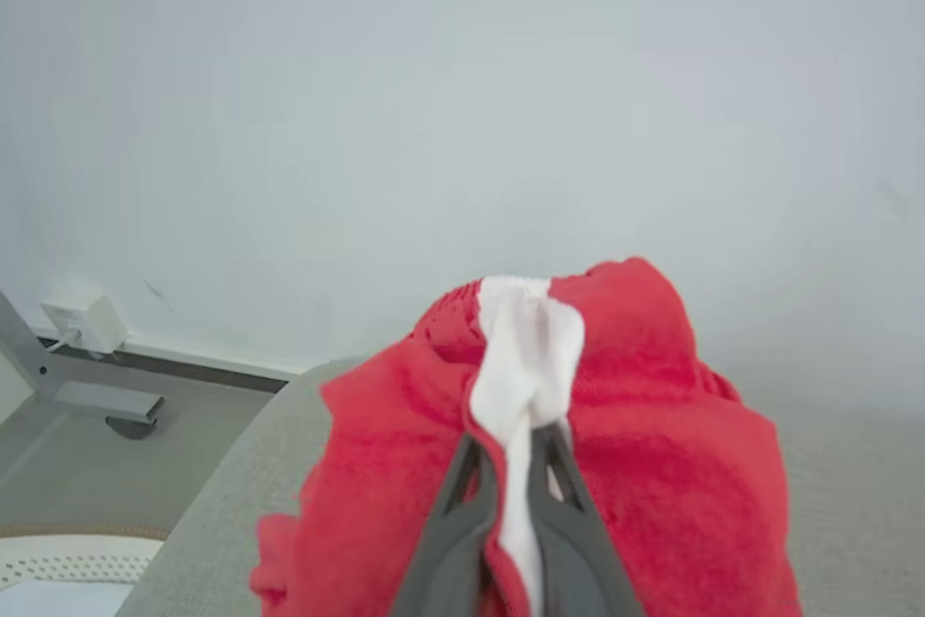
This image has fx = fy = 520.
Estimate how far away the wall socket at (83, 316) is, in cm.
73.2
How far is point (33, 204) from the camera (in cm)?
66.4
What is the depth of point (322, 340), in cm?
73.9
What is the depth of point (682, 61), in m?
0.42
